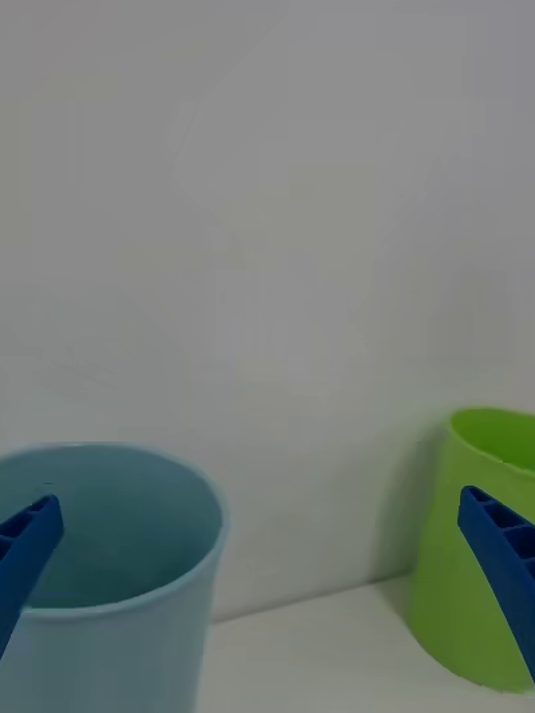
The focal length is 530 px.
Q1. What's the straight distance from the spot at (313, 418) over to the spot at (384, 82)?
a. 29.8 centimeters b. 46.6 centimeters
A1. a

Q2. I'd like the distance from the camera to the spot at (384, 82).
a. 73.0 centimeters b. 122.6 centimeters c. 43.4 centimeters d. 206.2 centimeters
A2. c

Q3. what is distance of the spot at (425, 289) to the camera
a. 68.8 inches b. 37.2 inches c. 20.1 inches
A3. c

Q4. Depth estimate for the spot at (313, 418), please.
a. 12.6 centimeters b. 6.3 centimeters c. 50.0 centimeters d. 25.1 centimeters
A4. c

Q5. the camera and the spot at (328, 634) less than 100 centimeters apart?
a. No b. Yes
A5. b

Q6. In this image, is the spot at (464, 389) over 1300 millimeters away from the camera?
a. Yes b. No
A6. b

